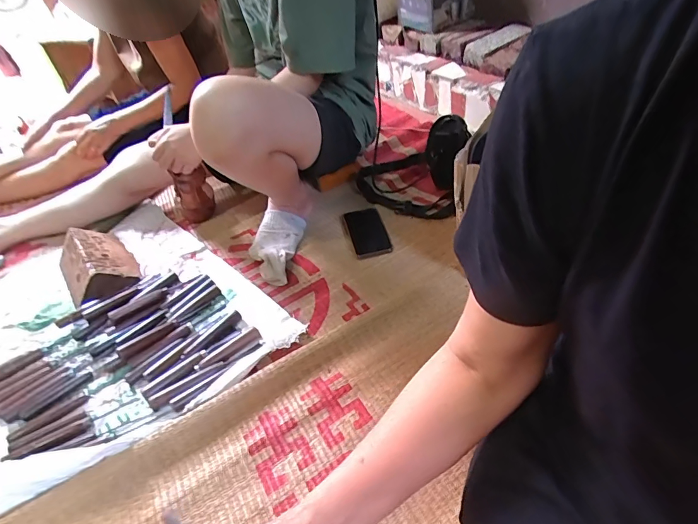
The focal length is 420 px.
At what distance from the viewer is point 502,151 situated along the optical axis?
22.9 centimetres

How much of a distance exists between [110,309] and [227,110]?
454mm

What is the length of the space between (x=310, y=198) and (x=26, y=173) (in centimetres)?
75.2

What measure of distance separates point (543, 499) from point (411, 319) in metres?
0.37

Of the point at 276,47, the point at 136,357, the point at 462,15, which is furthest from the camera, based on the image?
the point at 462,15

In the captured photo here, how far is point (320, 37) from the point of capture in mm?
757

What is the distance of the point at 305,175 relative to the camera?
0.84 metres

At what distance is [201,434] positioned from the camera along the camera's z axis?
23.39 inches

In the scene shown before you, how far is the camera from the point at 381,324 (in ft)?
2.29

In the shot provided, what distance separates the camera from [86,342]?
2.432 ft

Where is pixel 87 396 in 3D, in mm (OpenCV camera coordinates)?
(-411, 211, 664)

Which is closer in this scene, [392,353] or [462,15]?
[392,353]

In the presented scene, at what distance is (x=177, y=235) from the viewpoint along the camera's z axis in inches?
37.33

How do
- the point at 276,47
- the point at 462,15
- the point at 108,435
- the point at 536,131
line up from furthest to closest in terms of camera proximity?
the point at 462,15
the point at 276,47
the point at 108,435
the point at 536,131

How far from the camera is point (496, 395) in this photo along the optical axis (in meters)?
0.36

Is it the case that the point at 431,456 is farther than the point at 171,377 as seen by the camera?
No

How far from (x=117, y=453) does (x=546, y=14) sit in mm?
1342

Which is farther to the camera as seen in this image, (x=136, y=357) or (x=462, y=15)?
(x=462, y=15)

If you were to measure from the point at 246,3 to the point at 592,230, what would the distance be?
835mm

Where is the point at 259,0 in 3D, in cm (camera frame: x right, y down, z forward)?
(-17.7, -51.4, 82.9)

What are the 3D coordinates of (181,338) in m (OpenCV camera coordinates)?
(-0.289, 0.131, 0.730)

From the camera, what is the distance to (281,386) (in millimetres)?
642

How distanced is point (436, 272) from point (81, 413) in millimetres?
619
